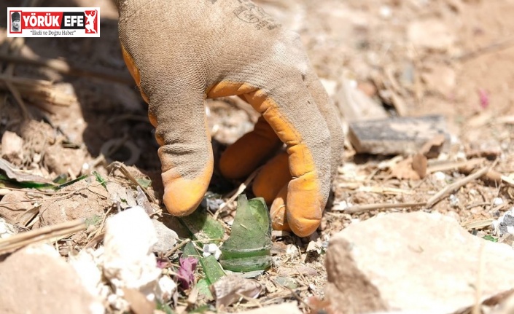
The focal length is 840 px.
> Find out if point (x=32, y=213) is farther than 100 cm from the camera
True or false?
false
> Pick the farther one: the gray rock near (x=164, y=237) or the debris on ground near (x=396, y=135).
the debris on ground
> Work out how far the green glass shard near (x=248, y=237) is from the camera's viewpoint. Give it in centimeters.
49.6 cm
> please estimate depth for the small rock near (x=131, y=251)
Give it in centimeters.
44.1 cm
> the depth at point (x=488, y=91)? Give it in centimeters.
71.6 cm
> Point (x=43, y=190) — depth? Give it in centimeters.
53.2 cm
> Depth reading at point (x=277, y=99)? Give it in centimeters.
49.4 cm
